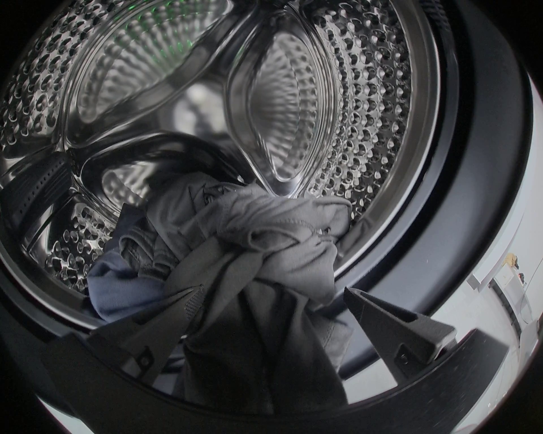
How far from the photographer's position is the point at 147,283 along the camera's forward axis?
0.095 m

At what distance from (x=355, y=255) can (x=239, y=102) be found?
0.239 meters

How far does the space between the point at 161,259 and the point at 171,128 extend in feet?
0.542

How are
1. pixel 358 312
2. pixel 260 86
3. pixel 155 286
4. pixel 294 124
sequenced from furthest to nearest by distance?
pixel 294 124, pixel 260 86, pixel 155 286, pixel 358 312

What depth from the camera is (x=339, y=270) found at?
110 millimetres

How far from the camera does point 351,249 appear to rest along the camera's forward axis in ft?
0.382

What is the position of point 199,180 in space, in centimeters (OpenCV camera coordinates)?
(-8.1, -4.1, 15.6)

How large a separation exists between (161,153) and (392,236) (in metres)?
0.295

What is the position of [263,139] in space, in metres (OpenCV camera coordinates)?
(-0.013, -0.142, 0.250)

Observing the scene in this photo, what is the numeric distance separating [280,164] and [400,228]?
10.40 inches

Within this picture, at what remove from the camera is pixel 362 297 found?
0.248ft

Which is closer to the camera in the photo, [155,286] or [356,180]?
[155,286]

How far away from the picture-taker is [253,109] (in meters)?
0.206

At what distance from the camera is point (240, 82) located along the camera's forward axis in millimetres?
159

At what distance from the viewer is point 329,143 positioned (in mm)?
278

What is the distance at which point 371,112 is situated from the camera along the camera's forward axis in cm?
17.2

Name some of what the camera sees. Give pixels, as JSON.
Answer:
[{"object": "dim drum", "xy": [293, 113]}]

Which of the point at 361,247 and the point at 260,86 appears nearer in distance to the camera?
the point at 361,247
